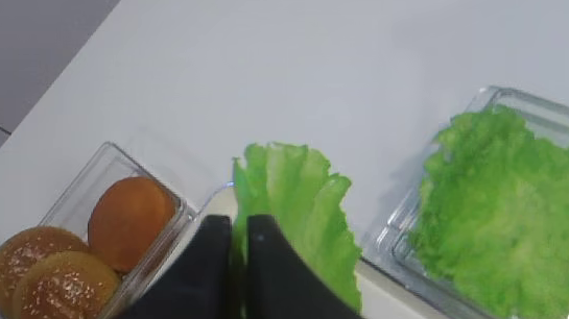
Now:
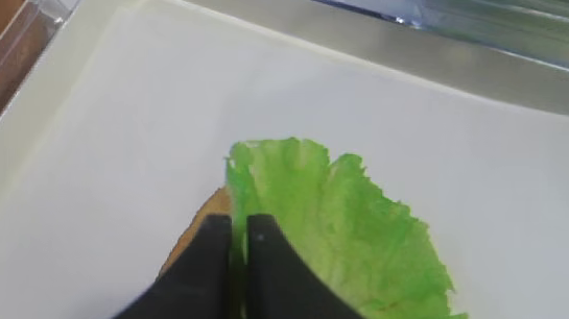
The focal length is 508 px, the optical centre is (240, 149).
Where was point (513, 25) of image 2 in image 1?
[461, 308]
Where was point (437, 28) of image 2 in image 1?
[422, 293]
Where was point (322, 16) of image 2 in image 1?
[356, 259]
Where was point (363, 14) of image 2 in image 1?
[380, 270]
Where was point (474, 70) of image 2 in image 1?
out of view
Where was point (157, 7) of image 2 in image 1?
hidden
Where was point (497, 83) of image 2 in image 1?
out of view
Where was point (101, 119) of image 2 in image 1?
hidden
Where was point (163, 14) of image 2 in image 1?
hidden
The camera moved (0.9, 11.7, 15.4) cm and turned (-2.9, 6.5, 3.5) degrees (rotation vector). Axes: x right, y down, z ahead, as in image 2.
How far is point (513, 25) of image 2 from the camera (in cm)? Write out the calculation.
Match in image 1: (461, 308)
Lens distortion: small
Without the rotation = (461, 308) rotated by (2.9, -6.5, -3.5) degrees = (401, 263)
Shift in y = 263 - 25 = 238 px
Pixels from centre = 263 - 149 = 114 px
Depth = (focal length × move down - pixels from centre × move ahead) / shift = (508 × 11.7 - 114 × 15.4) / 238 = (5943.6 - 1755.6) / 238 = 4188 / 238 = 17.6 cm
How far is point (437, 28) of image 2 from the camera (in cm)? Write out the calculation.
Match in image 1: (422, 293)
Lens distortion: small
Without the rotation = (422, 293) rotated by (2.9, -6.5, -3.5) degrees = (365, 252)
Shift in y = 252 - 28 = 224 px
Pixels from centre = 252 - 149 = 103 px
Depth = (focal length × move down - pixels from centre × move ahead) / shift = (508 × 11.7 - 103 × 15.4) / 224 = (5943.6 - 1586.2) / 224 = 4357.4 / 224 = 19.5 cm
